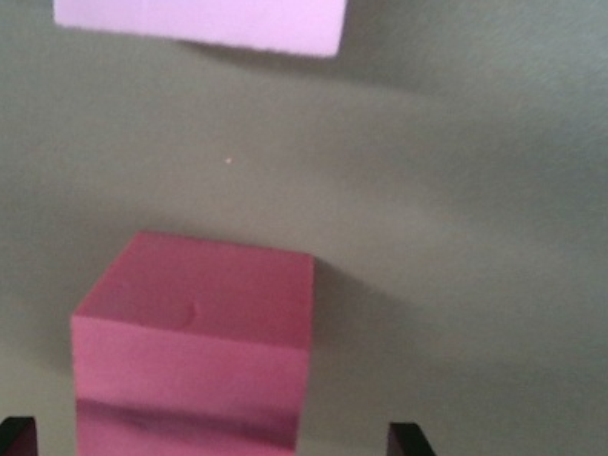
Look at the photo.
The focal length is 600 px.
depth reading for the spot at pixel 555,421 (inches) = 8.6
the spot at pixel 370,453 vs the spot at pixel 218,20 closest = spot at pixel 218,20
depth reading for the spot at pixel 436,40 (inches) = 6.8
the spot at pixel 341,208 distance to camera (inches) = 7.6
